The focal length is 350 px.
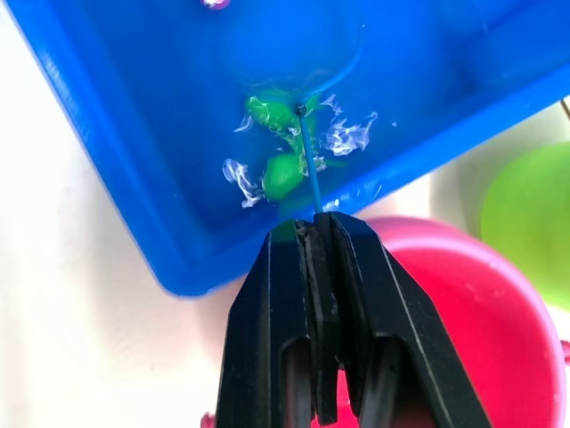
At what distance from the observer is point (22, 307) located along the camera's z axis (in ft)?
0.548

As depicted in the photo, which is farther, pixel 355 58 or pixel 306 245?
pixel 355 58

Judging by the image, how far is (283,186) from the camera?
16.6 centimetres

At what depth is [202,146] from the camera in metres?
0.170

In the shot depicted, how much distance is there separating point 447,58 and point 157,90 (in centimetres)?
15.2

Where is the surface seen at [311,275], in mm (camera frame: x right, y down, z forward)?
(5, 13, 70)

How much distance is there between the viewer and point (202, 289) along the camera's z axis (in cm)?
14.2

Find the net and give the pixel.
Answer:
[308,160]

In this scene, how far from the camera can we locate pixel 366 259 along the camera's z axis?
0.067 meters

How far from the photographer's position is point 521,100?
14.2cm

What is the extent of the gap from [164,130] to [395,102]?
0.387 feet

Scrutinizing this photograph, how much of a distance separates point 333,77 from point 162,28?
0.087 meters

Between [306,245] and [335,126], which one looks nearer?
[306,245]

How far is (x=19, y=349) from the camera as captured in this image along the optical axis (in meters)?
0.167

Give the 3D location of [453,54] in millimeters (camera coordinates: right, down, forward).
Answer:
(91, -85, 187)

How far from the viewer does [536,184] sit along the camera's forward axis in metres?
0.164

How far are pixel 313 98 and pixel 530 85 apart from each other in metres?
0.094

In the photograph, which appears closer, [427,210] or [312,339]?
[312,339]
